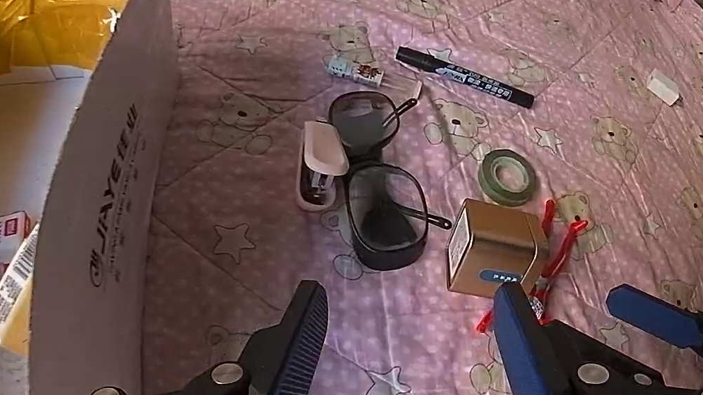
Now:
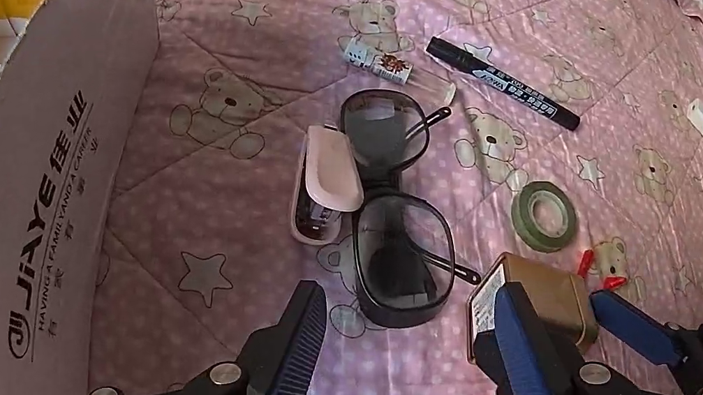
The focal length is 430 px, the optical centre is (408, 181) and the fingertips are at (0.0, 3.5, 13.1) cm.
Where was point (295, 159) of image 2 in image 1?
[297, 151]
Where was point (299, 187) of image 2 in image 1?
[301, 168]
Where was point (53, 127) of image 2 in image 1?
[118, 127]
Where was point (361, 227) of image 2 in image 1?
[352, 195]
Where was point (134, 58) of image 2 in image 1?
[164, 88]
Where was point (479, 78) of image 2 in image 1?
[442, 75]
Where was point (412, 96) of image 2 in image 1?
[386, 94]
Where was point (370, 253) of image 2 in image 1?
[362, 215]
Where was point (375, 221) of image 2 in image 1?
[363, 189]
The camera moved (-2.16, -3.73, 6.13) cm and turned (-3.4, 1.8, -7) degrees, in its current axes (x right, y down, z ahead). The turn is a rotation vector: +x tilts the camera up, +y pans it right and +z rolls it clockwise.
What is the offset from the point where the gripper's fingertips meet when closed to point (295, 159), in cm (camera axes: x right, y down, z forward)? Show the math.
In image 1: (297, 151)
Lens distortion: small
Without the rotation = (297, 151) rotated by (3.4, -1.8, 7) degrees = (288, 111)
Shift in y = 111 - 159 = -48 px
Pixels from centre = 111 - 181 = -70 px
Depth = (focal length * move down - pixels from centre * move ahead) / shift = (430 * (-3.73) - (-70) * 6.13) / (-48) = (-1603.9 - (-429.1)) / (-48) = -1174.8 / (-48) = 24.5 cm
Right of the camera ~ -6.6 cm
Down from the camera ~ -1.2 cm
From the fingertips = (right, down, depth) - fingertips = (-6.6, -1.2, 24.5) - (0.0, 3.5, 13.1) = (-6.6, -4.7, 11.4) cm
Between the fingers? no
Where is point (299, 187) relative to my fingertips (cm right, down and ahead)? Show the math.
In image 1: (301, 168)
Lens distortion: small
Without the rotation = (301, 168) rotated by (3.4, -1.8, 7) degrees = (290, 128)
Shift in y = 128 - 187 = -59 px
Pixels from centre = 128 - 181 = -53 px
Depth = (focal length * move down - pixels from centre * move ahead) / shift = (430 * (-3.73) - (-53) * 6.13) / (-59) = (-1603.9 - (-324.89)) / (-59) = -1279.01 / (-59) = 21.7 cm
Right of the camera ~ -5.7 cm
Down from the camera ~ 0.3 cm
From the fingertips = (right, down, depth) - fingertips = (-5.7, 0.3, 21.7) - (0.0, 3.5, 13.1) = (-5.7, -3.2, 8.6) cm
Between the fingers? no
